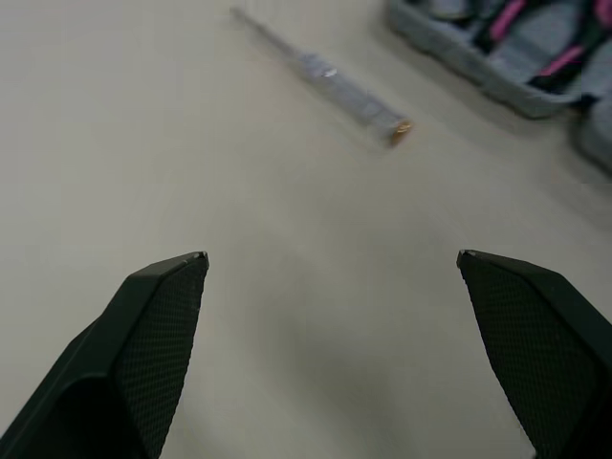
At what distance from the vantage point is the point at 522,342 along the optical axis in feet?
0.24

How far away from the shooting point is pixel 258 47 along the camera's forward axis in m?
0.23

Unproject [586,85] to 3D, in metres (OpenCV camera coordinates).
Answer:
(0.145, -0.075, 0.190)

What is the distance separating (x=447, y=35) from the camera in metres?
0.20

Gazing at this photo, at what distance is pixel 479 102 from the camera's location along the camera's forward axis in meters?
0.20

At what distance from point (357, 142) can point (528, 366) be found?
147 mm

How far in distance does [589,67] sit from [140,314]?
0.24 metres

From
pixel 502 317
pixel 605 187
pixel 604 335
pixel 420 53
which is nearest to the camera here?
pixel 604 335

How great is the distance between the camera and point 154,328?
6.8cm

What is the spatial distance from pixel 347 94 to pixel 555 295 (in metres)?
0.17

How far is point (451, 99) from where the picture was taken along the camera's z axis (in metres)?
0.20

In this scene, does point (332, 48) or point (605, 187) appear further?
point (332, 48)

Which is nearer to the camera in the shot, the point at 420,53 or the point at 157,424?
the point at 157,424

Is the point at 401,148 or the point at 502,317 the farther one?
the point at 401,148

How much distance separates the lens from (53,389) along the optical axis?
2.20 inches

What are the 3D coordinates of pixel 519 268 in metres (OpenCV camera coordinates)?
(0.045, 0.008, 0.078)

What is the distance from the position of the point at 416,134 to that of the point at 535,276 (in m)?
0.14

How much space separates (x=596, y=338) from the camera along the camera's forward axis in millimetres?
59

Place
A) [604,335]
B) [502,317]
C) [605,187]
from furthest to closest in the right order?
[605,187] > [502,317] > [604,335]

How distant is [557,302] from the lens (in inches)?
2.59

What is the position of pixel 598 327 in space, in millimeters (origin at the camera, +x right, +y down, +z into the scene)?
(48, 16, 61)

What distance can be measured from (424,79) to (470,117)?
34 millimetres
